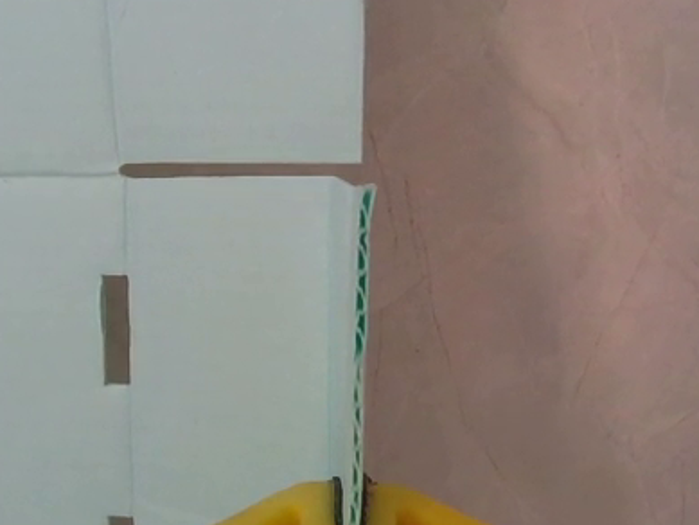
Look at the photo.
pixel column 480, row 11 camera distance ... 22.5 centimeters
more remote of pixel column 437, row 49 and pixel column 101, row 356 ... pixel column 437, row 49
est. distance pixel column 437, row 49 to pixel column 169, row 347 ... 13.6 centimeters
